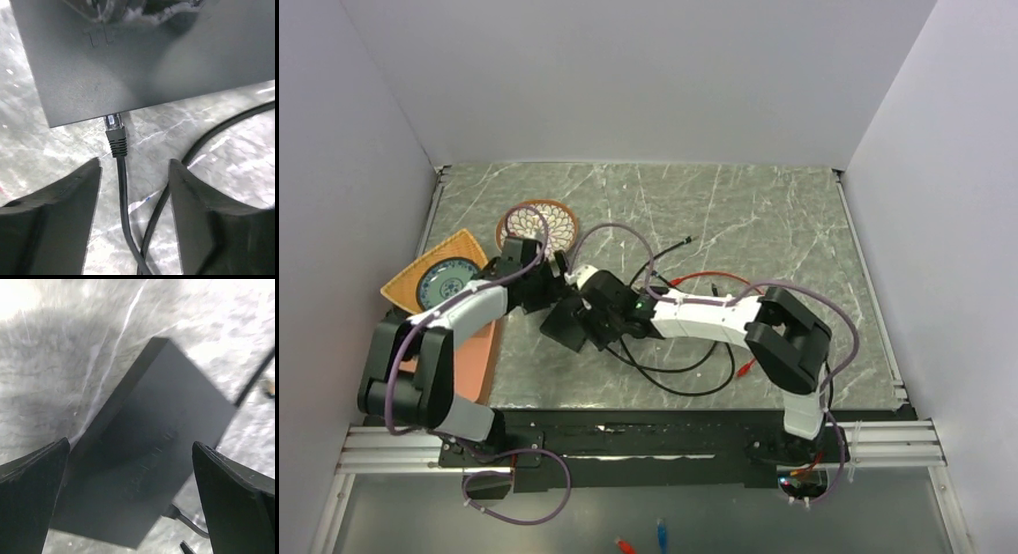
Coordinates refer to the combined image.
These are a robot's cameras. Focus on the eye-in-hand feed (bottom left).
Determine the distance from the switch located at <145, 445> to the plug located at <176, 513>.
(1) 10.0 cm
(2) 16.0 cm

1

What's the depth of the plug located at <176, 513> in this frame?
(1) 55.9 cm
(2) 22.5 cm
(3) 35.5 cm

2

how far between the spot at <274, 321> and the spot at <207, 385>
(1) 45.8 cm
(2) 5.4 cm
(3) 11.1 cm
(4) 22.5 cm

3

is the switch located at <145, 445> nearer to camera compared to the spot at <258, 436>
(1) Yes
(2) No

1

